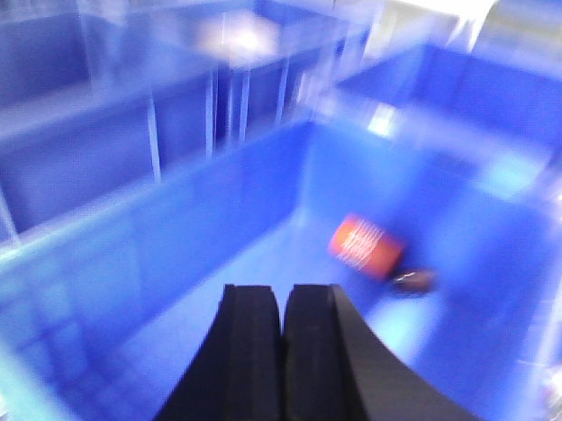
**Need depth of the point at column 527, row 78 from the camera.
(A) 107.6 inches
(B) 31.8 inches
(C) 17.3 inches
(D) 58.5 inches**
B

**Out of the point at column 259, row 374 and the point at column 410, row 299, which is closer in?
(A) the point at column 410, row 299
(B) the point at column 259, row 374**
B

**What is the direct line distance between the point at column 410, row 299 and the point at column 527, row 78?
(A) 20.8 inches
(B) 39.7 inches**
A

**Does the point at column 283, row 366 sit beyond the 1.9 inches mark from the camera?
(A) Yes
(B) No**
A

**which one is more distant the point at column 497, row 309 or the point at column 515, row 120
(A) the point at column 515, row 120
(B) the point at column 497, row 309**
A

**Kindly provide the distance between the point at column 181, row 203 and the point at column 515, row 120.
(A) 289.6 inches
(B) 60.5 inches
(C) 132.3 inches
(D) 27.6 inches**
D

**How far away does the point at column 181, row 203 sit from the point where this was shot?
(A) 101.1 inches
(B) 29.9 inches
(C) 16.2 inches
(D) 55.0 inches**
C

